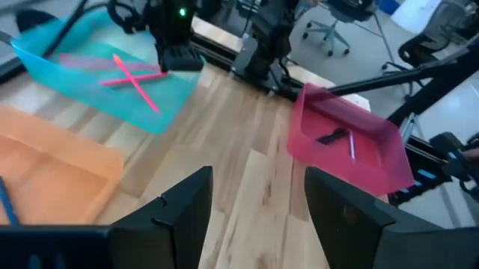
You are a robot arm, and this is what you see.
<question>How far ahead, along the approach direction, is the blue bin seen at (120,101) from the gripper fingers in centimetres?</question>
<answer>roughly 27.9 centimeters</answer>
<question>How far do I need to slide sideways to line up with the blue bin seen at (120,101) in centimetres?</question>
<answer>20.1 centimeters left</answer>
